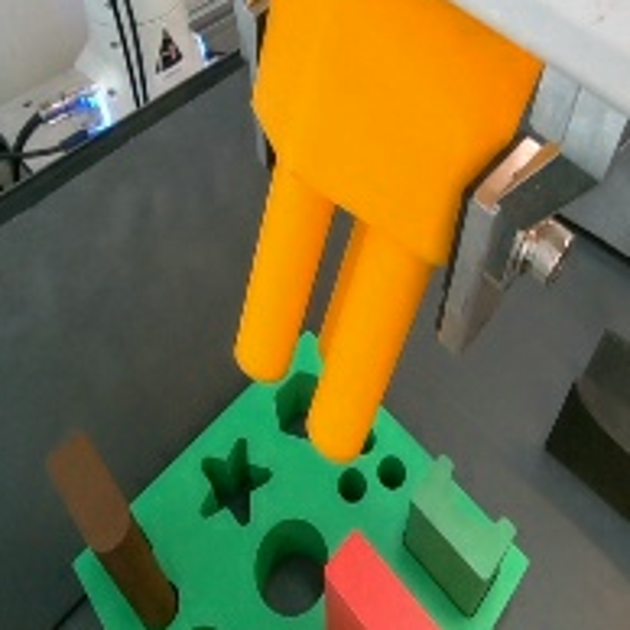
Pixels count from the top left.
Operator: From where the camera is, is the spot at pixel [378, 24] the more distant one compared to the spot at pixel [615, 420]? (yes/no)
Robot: no
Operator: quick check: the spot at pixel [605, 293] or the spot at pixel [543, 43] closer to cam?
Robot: the spot at pixel [543, 43]
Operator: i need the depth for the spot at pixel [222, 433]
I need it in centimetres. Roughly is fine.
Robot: approximately 41 centimetres
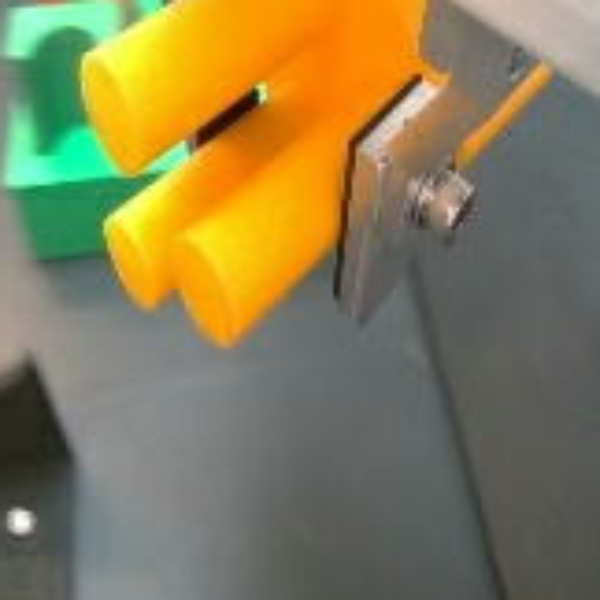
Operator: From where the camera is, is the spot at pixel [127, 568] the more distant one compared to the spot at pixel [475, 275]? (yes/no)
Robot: no
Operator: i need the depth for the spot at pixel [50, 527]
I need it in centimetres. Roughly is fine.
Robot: approximately 27 centimetres
